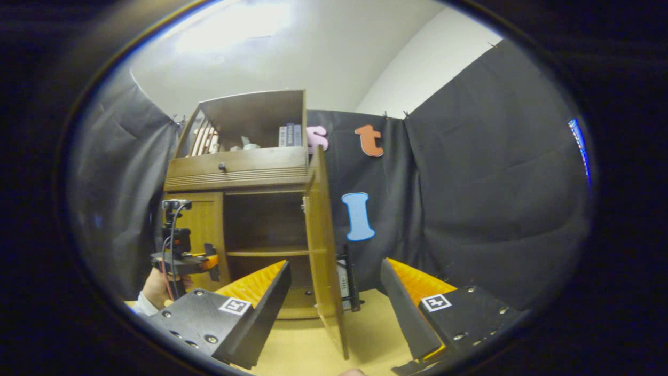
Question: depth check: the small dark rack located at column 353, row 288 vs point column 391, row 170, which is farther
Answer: point column 391, row 170

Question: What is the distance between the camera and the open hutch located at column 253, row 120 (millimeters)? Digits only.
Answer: 882

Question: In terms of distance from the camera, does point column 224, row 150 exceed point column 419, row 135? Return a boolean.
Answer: false

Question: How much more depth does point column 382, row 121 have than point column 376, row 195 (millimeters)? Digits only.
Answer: 239

